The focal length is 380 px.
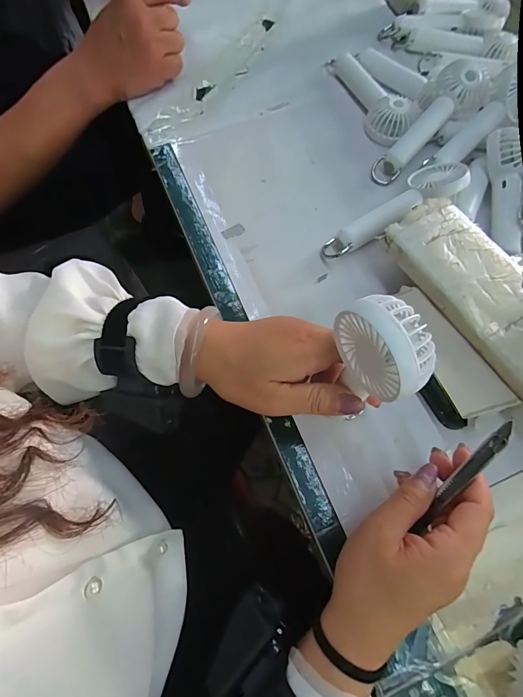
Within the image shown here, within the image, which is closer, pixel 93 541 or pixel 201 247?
pixel 93 541

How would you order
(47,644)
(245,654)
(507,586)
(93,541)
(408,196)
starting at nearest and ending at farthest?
(47,644)
(93,541)
(245,654)
(507,586)
(408,196)

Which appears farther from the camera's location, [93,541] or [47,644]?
[93,541]

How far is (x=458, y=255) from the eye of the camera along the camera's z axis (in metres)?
0.323

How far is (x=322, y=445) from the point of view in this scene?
1.038 ft

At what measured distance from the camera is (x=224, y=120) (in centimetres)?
45.6

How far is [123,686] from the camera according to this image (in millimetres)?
183

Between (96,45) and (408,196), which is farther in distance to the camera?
(96,45)

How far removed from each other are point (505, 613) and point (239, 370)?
254 millimetres

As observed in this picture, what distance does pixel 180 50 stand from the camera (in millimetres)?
460

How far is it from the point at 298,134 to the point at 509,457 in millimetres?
406

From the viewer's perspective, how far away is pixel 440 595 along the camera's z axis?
0.218 metres

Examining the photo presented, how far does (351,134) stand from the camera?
44.9 cm

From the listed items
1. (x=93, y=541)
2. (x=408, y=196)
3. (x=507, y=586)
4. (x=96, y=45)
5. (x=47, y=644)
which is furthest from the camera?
(x=96, y=45)

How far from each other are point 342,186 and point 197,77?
23.7 cm

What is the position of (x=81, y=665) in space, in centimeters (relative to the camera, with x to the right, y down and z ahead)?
(-8.3, 14.6, 17.5)

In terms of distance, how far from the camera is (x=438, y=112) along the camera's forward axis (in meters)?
0.413

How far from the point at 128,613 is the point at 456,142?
0.505 metres

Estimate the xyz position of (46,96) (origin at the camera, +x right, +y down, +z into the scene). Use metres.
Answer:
(-0.241, -0.282, 0.425)

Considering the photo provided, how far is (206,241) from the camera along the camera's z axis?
385mm

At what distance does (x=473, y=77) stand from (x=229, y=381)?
0.423 metres

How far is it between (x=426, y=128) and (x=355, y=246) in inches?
6.70

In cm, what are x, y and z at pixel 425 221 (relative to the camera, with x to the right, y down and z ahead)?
(14.4, -11.1, 33.3)
